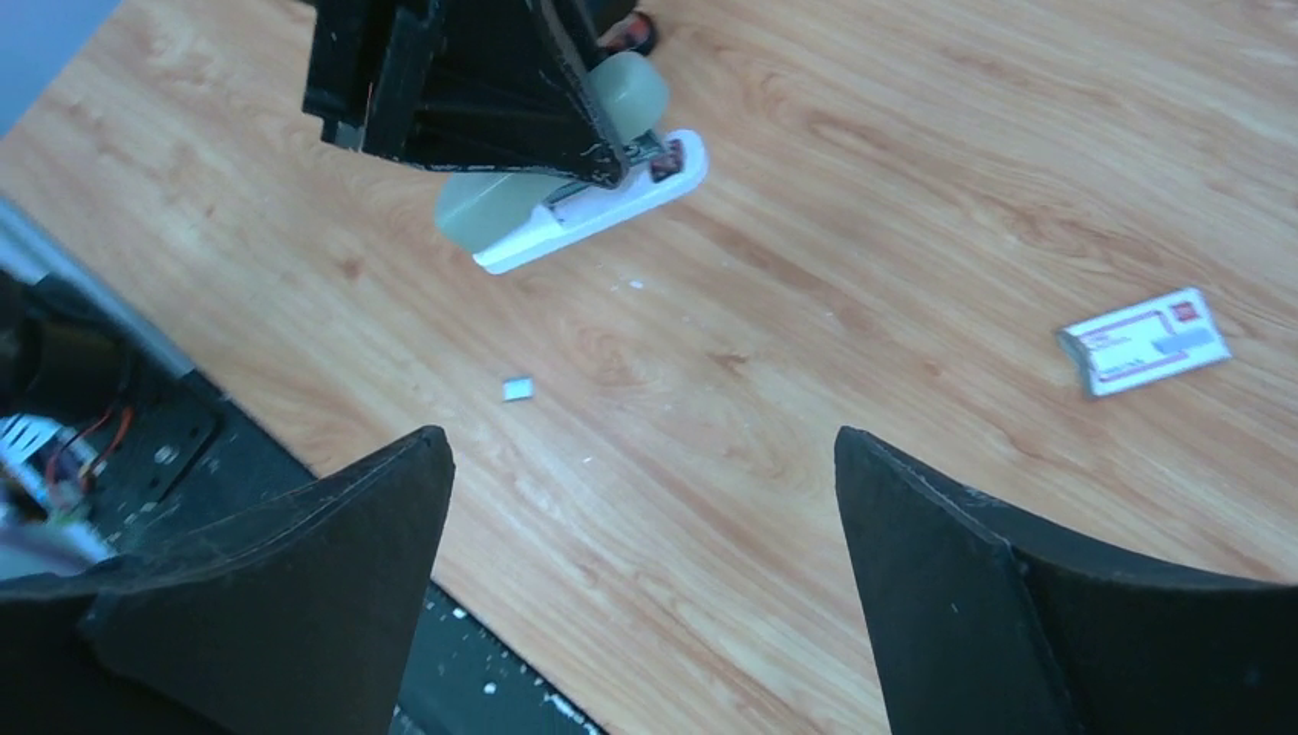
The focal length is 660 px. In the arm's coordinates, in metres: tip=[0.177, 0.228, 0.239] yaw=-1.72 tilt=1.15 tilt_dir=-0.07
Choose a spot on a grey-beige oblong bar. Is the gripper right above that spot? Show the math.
Grey-beige oblong bar: pixel (567, 207)
Going straight down, the gripper lands at: (706, 501)
Gap right in the image ≈ -0.036 m
Gap up in the image ≈ 0.100 m
Image right, in the arm's axes = (cos(yaw), sin(yaw)) = (cos(-1.72), sin(-1.72)) = (-0.149, -0.989)
Image up, in the arm's axes = (-sin(yaw), cos(yaw)) = (0.989, -0.149)
Move = gap right × image right + gap up × image up = -0.036 × (-0.149, -0.989) + 0.100 × (0.989, -0.149) = (0.104, 0.021) m
New position = tip + move = (0.177, 0.228) + (0.104, 0.021) = (0.281, 0.249) m
Distance to move = √(0.104² + 0.021²) = 0.106 m
Lined up (within 0.02 m)? 0.106 ≥ 0.02, so no
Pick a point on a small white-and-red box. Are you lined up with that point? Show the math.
Small white-and-red box: pixel (1145, 340)
Going straight down, the gripper lands at: (706, 501)
Gap right in the image ≈ 0.228 m
Gap up in the image ≈ 0.077 m
Image right, in the arm's axes = (cos(yaw), sin(yaw)) = (cos(-1.72), sin(-1.72)) = (-0.149, -0.989)
Image up, in the arm's axes = (-sin(yaw), cos(yaw)) = (0.989, -0.149)
Move = gap right × image right + gap up × image up = 0.228 × (-0.149, -0.989) + 0.077 × (0.989, -0.149) = (0.042, -0.237) m
New position = tip + move = (0.177, 0.228) + (0.042, -0.237) = (0.219, -0.009) m
Distance to move = √(0.042² + (-0.237)²) = 0.241 m
Lined up (within 0.02 m)? 0.241 ≥ 0.02, so no
